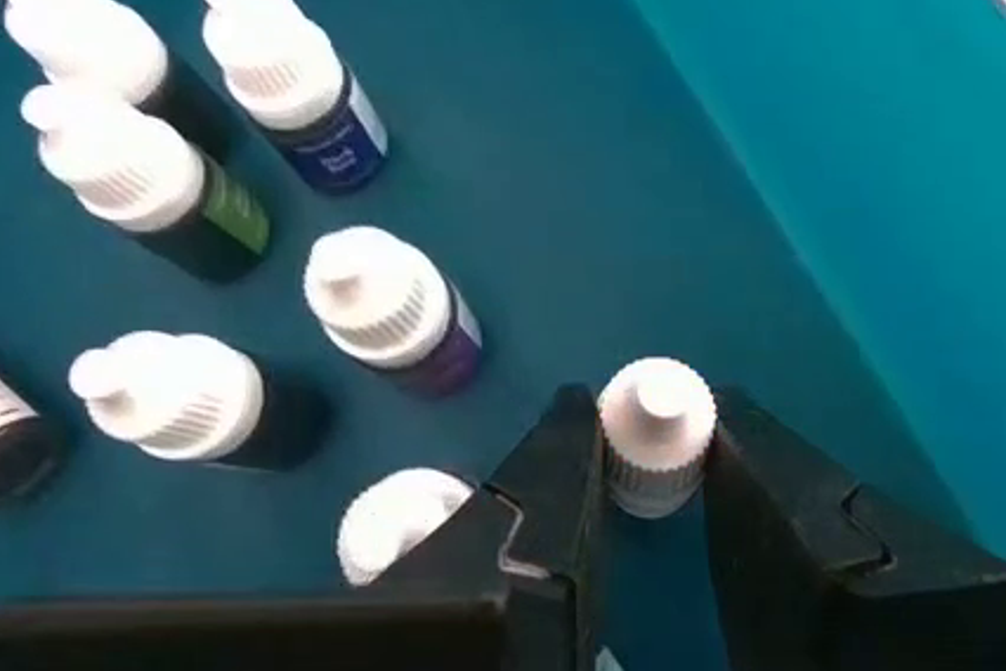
Would a person facing the camera need to reach to their right to get the white cap at x=655, y=398? Answer: no
To get the white cap at x=655, y=398 sliding toward the white-capped small bottle at x=388, y=305, which side of it do I hit, left or right, camera view? Answer: right
